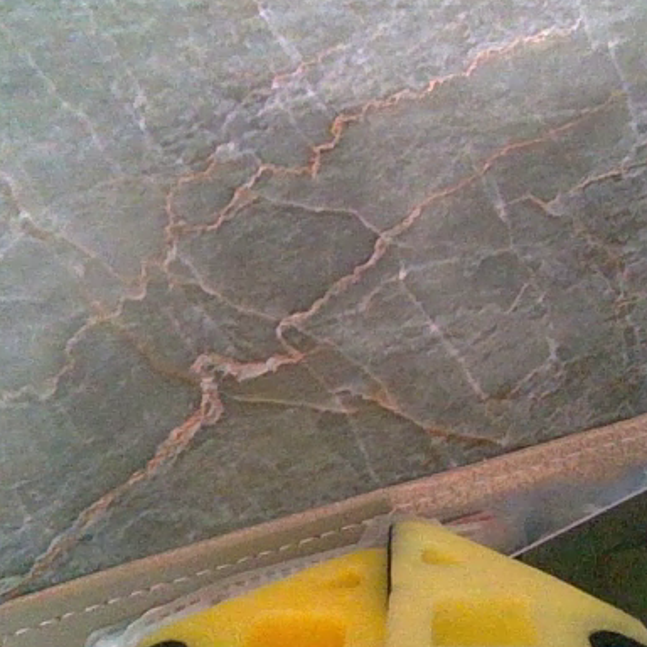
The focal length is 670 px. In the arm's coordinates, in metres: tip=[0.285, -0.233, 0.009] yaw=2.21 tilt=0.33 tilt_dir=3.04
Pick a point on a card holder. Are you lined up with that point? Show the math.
Card holder: pixel (356, 523)
Spot straight below the gripper: (380, 536)
Error right in the picture ≈ -0.003 m
Error up in the picture ≈ 0.004 m
Picture right, in the arm's axes = (cos(yaw), sin(yaw)) = (cos(2.21), sin(2.21)) = (-0.597, 0.803)
Picture up, in the arm's axes = (-sin(yaw), cos(yaw)) = (-0.803, -0.597)
Move = error right · picture right + error up · picture up = -0.003 · (-0.597, 0.803) + 0.004 · (-0.803, -0.597) = (-0.001, -0.005) m
Target = tip + move = (0.285, -0.233) + (-0.001, -0.005) = (0.284, -0.238) m
Distance to move = √((-0.001)² + (-0.005)²) = 0.005 m
Lined up (within 0.02 m)? 0.005 < 0.02, so yes
